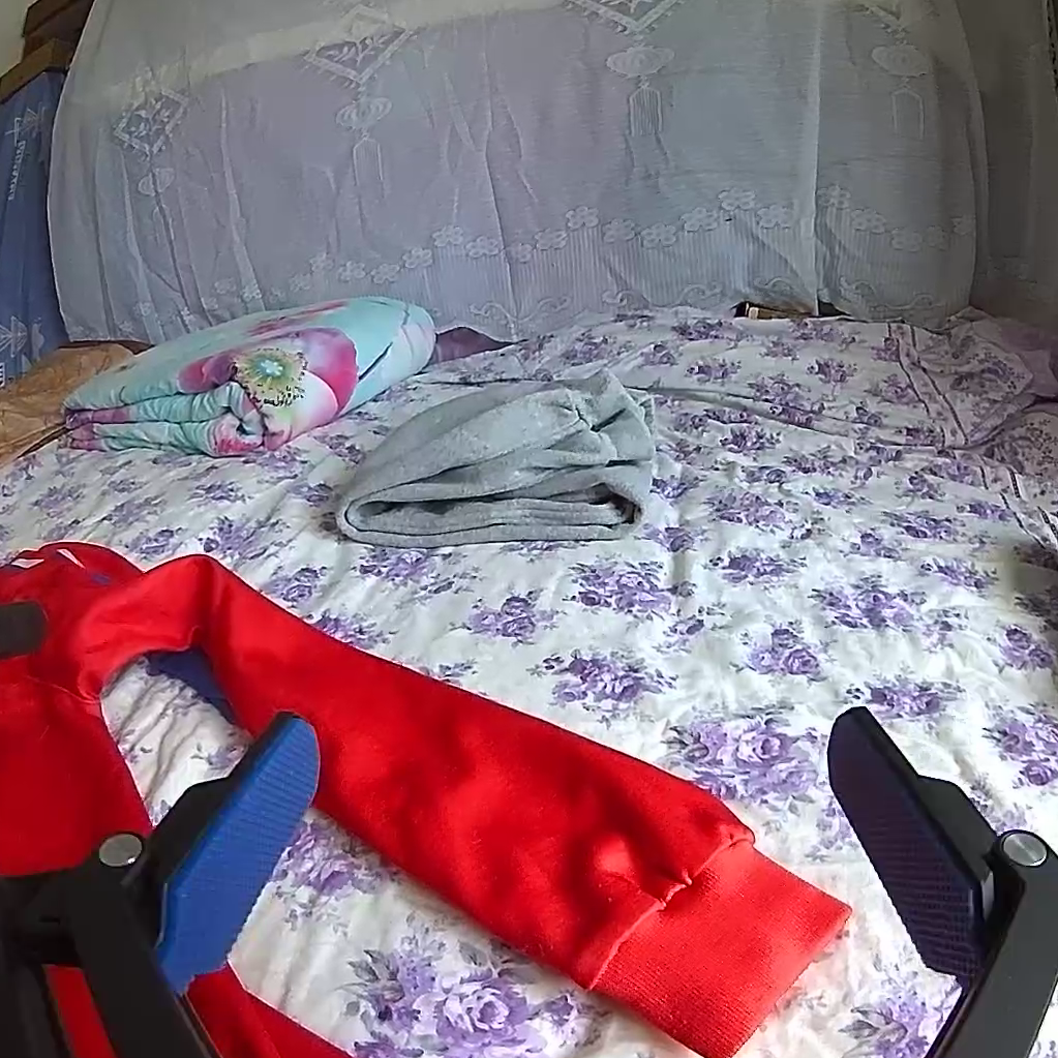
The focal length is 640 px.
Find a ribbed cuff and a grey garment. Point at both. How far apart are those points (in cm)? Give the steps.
Ribbed cuff: pixel (705, 964), depth ≈ 15.9 cm
Grey garment: pixel (510, 460), depth ≈ 46.2 cm
Difference in the image plane ≈ 20.5 cm
Depth difference = 46.2 - 15.9 = 30.3 cm
Distance = sqrt(difference in the image plane^2 + depth difference^2) = sqrt(20.5^2 + 30.3^2) = 36.6 cm
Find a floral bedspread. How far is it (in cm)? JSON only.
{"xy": [849, 539], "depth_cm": 46.8}
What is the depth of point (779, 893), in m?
0.18
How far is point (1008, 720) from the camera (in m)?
0.26
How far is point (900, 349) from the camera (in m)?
0.76
